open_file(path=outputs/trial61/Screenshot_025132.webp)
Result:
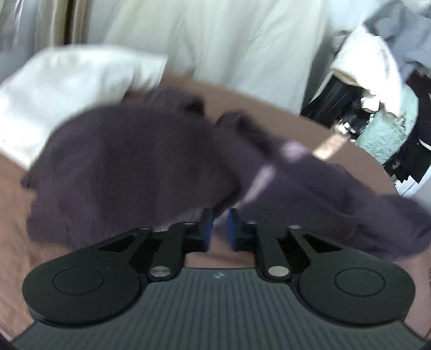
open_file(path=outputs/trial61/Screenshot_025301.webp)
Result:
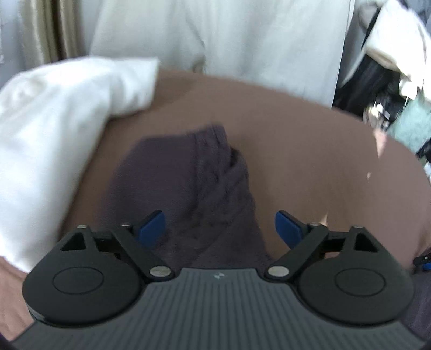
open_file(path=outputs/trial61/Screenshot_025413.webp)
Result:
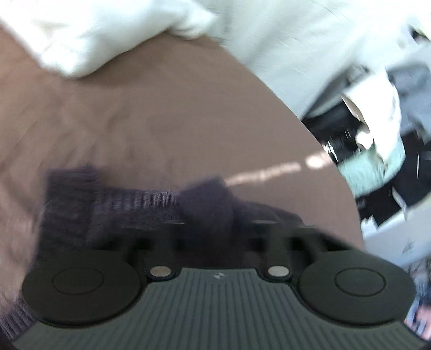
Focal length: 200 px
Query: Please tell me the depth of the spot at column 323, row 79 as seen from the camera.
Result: About 74.4 cm.
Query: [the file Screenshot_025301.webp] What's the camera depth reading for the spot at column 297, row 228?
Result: 10.6 cm or so.
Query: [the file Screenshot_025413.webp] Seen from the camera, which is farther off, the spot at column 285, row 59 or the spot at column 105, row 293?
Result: It would be the spot at column 285, row 59.
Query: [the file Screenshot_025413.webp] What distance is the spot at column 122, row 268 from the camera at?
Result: Around 6.0 cm.
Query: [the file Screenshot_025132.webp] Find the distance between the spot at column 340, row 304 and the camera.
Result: That's 4.2 cm.
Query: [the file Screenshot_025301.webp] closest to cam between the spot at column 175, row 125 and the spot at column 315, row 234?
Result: The spot at column 315, row 234, by the look of it.
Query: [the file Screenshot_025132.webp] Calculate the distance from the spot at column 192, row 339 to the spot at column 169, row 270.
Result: I get 2.9 cm.
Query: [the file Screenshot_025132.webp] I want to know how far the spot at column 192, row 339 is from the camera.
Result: Roughly 3.7 cm from the viewpoint.
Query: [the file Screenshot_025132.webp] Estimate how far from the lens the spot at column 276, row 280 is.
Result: I'd estimate 5.7 cm.
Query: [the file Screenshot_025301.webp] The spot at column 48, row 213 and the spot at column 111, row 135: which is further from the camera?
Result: Farther: the spot at column 111, row 135
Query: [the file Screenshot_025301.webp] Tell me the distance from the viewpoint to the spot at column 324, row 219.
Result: That's 23.1 cm.
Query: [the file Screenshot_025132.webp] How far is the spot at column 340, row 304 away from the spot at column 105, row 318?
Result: The distance is about 6.6 cm.
